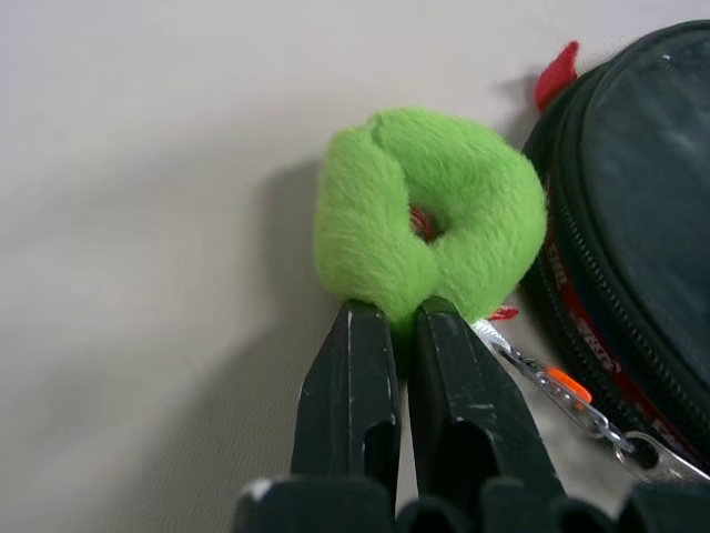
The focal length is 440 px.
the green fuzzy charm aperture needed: 5.2 cm
